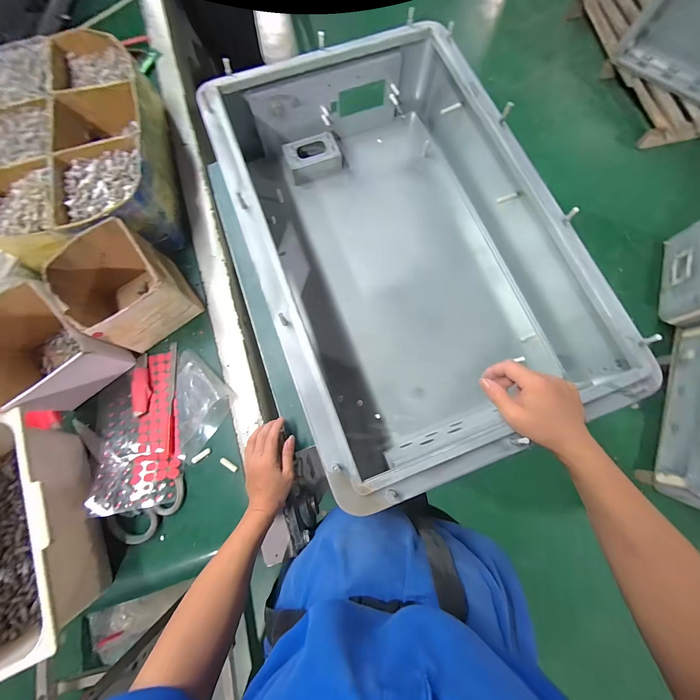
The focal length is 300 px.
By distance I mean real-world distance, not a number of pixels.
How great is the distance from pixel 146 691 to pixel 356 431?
0.33m

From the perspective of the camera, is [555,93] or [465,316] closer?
[465,316]

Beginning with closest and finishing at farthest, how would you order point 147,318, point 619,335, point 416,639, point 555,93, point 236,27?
point 416,639 < point 619,335 < point 147,318 < point 236,27 < point 555,93

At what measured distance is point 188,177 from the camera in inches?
24.25

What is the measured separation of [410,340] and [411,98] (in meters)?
0.51

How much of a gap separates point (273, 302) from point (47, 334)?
45.0 centimetres

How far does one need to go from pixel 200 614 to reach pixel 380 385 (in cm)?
34.2

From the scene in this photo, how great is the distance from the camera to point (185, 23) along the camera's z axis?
126.2 cm

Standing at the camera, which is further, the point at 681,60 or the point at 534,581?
the point at 681,60

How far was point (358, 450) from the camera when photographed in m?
0.48

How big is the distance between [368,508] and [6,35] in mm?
1226

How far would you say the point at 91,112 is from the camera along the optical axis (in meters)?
0.55

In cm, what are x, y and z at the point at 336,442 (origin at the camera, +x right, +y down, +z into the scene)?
(-1.5, 10.1, 33.2)

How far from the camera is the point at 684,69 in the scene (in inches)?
57.72

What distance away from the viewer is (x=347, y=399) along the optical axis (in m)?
0.48

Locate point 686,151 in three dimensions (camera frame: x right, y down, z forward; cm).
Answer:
(164.5, -96.9, 148.0)

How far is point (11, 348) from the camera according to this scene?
45.8 cm

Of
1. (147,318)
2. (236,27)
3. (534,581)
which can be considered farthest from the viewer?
(236,27)

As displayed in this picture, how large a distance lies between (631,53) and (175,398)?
2537 mm

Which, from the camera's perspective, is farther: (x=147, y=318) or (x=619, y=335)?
(x=147, y=318)

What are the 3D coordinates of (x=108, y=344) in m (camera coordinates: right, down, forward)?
(-0.359, -0.008, 0.450)

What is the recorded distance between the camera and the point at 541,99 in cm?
161.9

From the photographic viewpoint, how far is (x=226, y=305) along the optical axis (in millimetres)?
529
